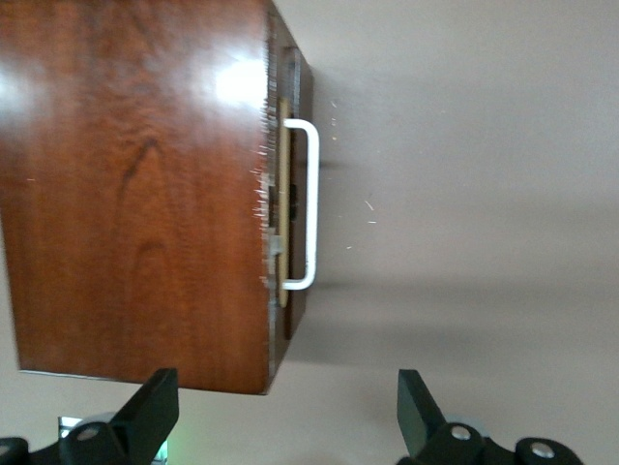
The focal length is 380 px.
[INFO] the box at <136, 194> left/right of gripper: left
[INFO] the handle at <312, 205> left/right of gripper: right
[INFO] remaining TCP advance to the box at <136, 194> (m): 0.170
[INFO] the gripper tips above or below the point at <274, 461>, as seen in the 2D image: above
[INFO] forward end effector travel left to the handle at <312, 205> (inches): 8.1
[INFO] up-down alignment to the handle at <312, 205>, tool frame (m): 0.074 up
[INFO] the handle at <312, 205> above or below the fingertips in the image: above
